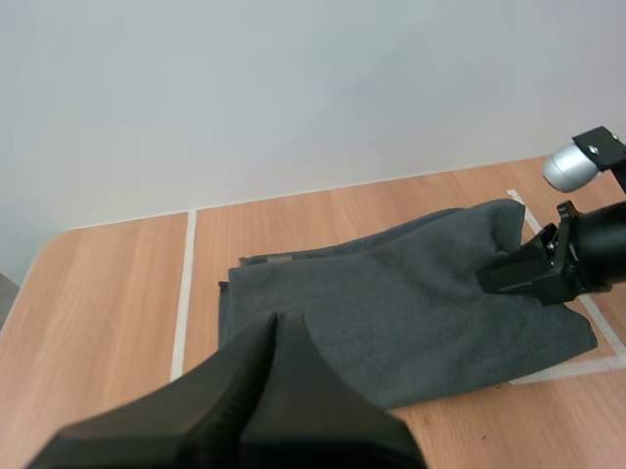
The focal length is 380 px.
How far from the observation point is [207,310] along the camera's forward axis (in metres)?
0.483

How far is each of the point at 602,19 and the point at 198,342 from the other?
1.884 feet

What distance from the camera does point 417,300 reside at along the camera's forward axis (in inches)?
17.01

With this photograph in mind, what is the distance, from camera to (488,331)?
0.398 metres

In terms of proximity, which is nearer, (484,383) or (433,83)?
(484,383)

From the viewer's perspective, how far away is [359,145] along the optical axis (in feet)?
1.602

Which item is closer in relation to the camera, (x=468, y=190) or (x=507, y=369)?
(x=507, y=369)

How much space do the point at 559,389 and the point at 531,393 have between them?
0.029m

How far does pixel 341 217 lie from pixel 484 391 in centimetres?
29.7

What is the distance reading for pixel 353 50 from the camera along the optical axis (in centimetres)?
39.7

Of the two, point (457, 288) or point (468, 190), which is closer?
point (457, 288)

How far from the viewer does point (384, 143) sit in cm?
49.0

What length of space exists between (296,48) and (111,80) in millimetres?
195

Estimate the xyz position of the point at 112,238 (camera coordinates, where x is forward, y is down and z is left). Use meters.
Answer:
(0.584, 0.010, 0.319)

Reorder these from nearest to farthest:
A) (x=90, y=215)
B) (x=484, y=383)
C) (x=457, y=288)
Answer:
(x=484, y=383)
(x=457, y=288)
(x=90, y=215)

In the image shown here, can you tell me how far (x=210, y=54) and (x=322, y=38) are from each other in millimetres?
114

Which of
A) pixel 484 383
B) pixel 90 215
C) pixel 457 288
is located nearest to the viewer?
pixel 484 383

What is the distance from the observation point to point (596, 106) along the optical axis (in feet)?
1.576

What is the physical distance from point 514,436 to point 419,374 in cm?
10.0

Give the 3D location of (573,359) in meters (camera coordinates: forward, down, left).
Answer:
(0.396, 0.134, -0.268)

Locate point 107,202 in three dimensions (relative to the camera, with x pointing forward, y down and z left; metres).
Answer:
(0.513, -0.040, 0.289)

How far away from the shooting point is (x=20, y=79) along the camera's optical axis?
0.381 meters

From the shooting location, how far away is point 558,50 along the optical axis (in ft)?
1.380
